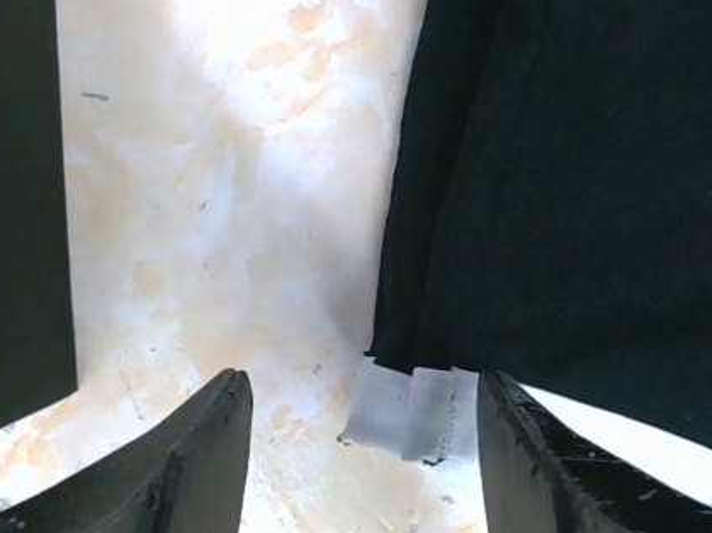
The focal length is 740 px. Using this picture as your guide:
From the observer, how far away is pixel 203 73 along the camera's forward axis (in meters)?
0.186

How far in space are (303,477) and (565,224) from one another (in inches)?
3.64

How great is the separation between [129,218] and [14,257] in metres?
0.032

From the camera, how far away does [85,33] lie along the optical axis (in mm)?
190

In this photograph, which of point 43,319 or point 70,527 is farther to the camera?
point 43,319

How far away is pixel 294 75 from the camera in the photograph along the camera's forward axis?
7.21 inches

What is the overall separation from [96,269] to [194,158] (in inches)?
1.57

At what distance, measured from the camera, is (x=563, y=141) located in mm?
172

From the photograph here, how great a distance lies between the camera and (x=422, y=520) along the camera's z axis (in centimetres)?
18.7

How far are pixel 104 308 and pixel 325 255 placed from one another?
61mm

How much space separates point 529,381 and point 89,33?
5.54 inches

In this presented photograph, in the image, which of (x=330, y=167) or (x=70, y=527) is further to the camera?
(x=330, y=167)

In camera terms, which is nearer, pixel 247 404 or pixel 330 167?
pixel 247 404

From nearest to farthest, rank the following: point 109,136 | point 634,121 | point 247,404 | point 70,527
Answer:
point 70,527 < point 247,404 < point 634,121 < point 109,136

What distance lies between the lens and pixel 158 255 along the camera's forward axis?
0.628 ft

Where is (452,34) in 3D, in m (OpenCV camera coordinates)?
(0.023, -0.054, 0.174)

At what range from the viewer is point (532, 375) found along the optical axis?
0.174 m

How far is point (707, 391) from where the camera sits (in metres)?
0.169

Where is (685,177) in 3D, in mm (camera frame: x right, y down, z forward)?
(75, -20, 167)

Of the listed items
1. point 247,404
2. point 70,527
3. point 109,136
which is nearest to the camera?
point 70,527

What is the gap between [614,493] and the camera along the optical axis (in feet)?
0.274

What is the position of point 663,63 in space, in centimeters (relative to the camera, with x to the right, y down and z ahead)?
(6.9, -4.6, 16.6)

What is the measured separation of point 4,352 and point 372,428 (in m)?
0.088
